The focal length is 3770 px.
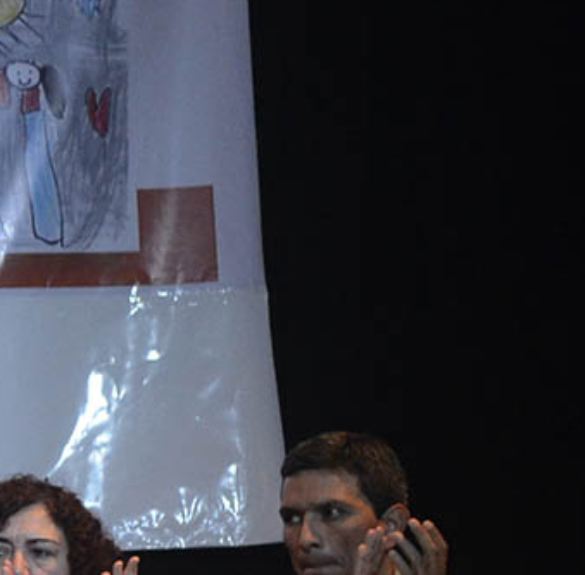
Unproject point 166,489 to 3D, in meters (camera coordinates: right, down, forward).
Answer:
(-0.25, 0.40, 7.46)

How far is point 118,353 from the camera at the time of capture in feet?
24.8

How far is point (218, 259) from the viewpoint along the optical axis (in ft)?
25.0

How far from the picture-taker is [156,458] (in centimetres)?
749

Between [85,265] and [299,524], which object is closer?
[299,524]

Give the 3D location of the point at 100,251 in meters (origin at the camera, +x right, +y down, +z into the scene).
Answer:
(-0.39, -0.07, 7.63)

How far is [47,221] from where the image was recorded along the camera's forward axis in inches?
300

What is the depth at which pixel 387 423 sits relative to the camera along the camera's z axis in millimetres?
7718

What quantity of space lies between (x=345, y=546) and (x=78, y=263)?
1.59 metres

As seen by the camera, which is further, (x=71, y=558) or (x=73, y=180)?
(x=73, y=180)

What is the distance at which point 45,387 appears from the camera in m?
7.51

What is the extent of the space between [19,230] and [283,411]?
0.66 m

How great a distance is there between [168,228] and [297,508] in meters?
1.46

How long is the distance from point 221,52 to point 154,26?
15 cm

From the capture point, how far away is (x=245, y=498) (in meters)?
7.45

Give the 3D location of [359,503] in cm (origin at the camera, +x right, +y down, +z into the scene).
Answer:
(11, 36, 625)

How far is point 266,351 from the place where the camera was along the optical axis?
7573 millimetres

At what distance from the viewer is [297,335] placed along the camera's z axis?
7.78 metres

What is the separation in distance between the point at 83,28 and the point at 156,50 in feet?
0.51

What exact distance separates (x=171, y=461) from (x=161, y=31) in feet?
2.90

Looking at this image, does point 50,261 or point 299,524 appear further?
point 50,261
